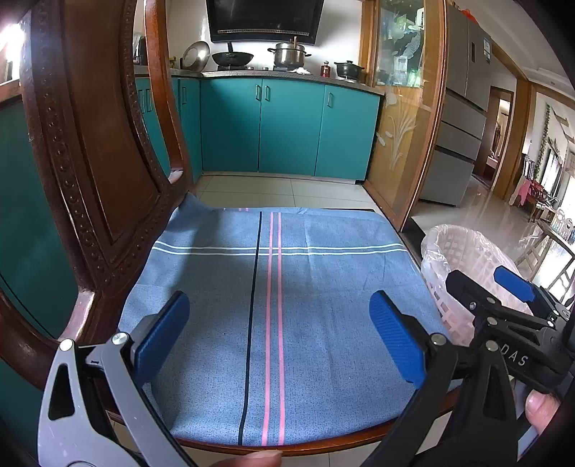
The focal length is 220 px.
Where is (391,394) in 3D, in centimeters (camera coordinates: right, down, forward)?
(11.7, 17.0, 15.9)

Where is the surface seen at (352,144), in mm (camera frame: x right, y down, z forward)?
(541, -638, 1481)

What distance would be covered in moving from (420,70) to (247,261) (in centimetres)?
137.7

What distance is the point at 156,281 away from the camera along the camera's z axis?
27.6cm

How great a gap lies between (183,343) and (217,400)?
0.076m

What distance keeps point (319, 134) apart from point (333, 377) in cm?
152.1

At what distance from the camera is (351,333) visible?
0.754 feet

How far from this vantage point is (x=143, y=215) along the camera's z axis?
23.8 cm

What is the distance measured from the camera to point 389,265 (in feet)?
1.063

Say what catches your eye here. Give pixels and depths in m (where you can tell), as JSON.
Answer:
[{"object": "dark wooden chair", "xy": [72, 161]}, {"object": "blue striped cloth", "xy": [288, 305], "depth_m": 0.264}]

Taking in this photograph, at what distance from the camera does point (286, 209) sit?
432 mm

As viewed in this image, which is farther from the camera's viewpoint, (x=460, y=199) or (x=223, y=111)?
(x=460, y=199)

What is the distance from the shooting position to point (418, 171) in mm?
970

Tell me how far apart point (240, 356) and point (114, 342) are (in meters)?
0.173

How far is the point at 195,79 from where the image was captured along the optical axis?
107.8 centimetres

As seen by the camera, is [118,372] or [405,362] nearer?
[118,372]

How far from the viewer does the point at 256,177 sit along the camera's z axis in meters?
1.610

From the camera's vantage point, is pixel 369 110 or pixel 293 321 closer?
pixel 293 321
